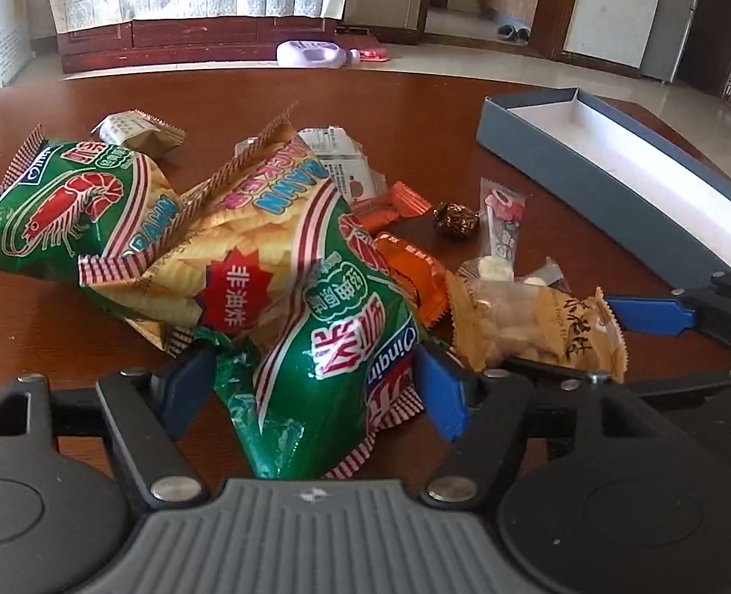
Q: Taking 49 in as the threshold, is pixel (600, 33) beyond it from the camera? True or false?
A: true
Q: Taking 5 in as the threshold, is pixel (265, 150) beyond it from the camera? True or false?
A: true
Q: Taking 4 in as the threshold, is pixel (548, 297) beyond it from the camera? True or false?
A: true
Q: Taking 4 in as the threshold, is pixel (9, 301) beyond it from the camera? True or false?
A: true
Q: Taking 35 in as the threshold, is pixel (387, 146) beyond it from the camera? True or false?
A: false
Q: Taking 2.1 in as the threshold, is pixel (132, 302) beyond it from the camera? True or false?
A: true
